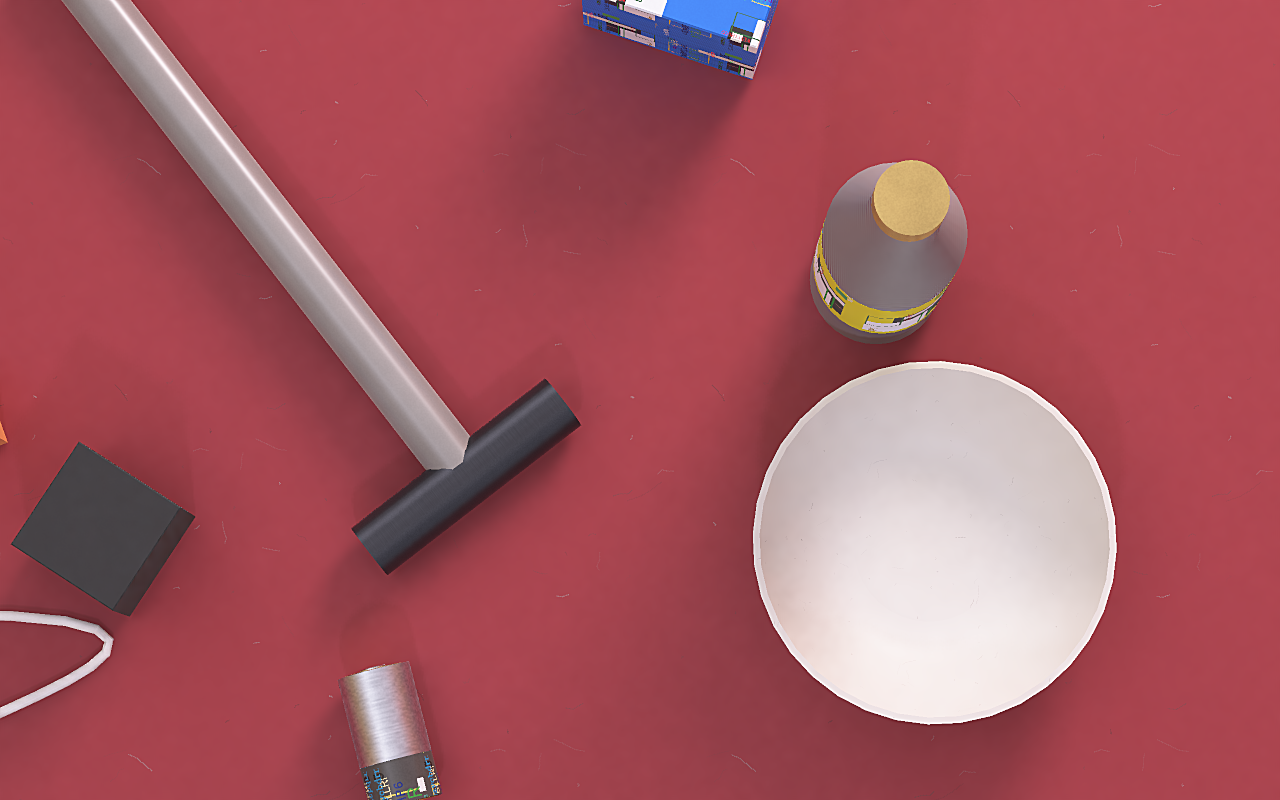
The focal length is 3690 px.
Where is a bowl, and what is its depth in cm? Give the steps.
Position in the image: (934, 542)
Edges: (772, 461), (1096, 623)
Apparent size = sqrt((1096 - 772)^2 + (623 - 461)^2) = 362 px
True size: about 16.0 cm
Depth = focal length * true size / apparent size = 3690 * 16.0 / 362 = 163.1 cm
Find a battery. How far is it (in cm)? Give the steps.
Position in the image: (389, 733)
Edges: (354, 744), (425, 726)
Apparent size = sqrt((425 - 354)^2 + (744 - 726)^2) = 73 px
True size: about 3.2 cm
Depth = focal length * true size / apparent size = 3690 * 3.2 / 73 = 161.8 cm
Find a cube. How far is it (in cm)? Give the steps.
Position in the image: (103, 530)
Edges: (45, 492), (160, 567)
Apparent size = sqrt((160 - 45)^2 + (567 - 492)^2) = 137 px
True size: about 6.2 cm
Depth = focal length * true size / apparent size = 3690 * 6.2 / 137 = 167.0 cm
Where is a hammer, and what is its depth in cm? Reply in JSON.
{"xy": [333, 306], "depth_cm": 165.6}
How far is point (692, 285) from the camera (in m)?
1.682
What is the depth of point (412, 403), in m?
1.651
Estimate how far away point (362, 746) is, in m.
1.633
